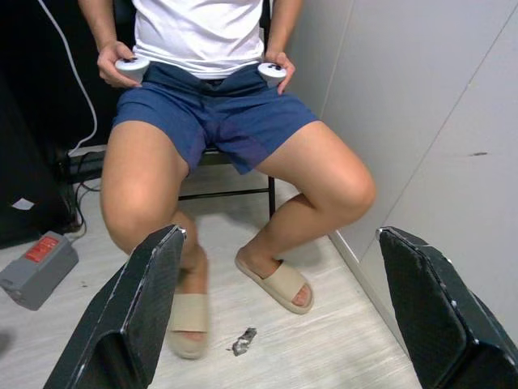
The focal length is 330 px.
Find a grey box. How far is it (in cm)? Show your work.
Position in the image: (36, 267)
Endpoints: (24, 253), (57, 286)
Size in the image = sqrt((57 - 24)^2 + (286 - 253)^2) = 47 px
True size: about 12.0 cm
Distance = focal length * true size / size in the image = 330 * 12.0 / 47 = 84.3 cm
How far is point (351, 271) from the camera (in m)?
1.049
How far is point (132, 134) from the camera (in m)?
0.594
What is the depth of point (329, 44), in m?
0.898
